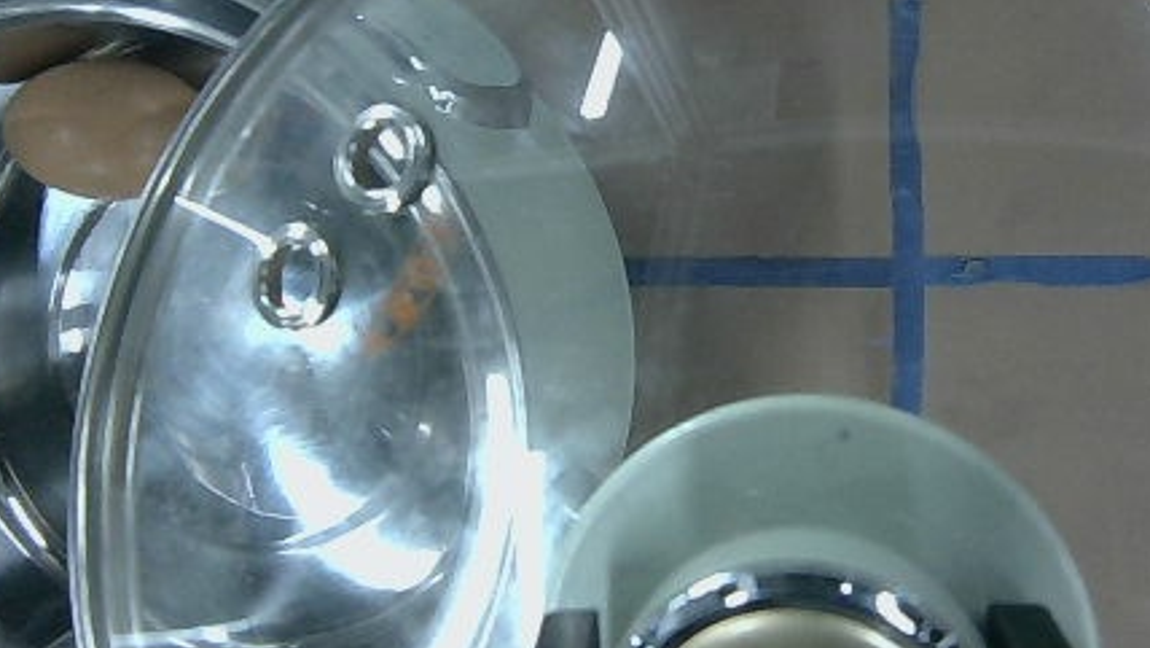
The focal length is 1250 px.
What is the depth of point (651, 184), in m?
0.41
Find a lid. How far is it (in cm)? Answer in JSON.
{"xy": [995, 106], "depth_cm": 39.9}
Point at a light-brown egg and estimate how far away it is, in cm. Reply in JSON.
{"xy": [87, 127], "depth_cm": 36.2}
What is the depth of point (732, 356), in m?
0.42
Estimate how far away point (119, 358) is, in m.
0.20
